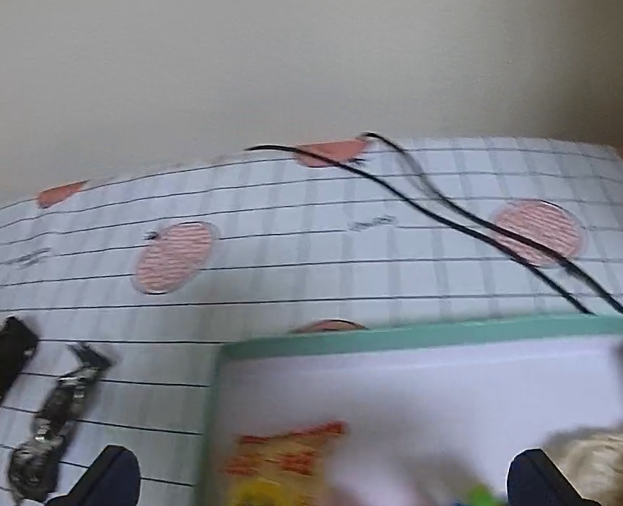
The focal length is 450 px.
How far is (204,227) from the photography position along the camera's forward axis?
0.35 m

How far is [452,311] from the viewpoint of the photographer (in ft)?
0.84

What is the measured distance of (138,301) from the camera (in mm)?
303

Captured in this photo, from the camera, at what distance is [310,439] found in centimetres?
19.6

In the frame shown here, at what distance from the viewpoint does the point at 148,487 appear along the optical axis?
0.21m

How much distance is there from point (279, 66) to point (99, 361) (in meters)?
0.27

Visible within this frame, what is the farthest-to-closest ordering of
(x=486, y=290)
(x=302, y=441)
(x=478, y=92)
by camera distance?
(x=478, y=92), (x=486, y=290), (x=302, y=441)

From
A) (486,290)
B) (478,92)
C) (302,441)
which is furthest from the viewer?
(478,92)

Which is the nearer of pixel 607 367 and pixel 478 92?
pixel 607 367

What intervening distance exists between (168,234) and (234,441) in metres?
0.19

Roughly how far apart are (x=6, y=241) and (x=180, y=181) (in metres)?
0.21

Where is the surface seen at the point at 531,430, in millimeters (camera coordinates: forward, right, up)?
(194, 113, -88)

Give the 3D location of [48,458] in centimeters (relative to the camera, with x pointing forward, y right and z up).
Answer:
(20.8, -15.8, -11.6)

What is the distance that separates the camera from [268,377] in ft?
0.78

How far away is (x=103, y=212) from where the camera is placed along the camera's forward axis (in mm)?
392

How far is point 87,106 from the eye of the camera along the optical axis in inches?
15.05

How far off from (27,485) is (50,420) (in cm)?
4.4

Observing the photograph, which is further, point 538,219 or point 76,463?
point 538,219

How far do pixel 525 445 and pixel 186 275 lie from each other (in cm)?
24.7

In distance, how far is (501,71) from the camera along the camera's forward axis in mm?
335

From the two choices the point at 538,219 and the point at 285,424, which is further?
the point at 538,219

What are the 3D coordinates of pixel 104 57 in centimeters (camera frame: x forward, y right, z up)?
(34.6, -18.6, 18.4)

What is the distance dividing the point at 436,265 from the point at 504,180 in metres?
0.11
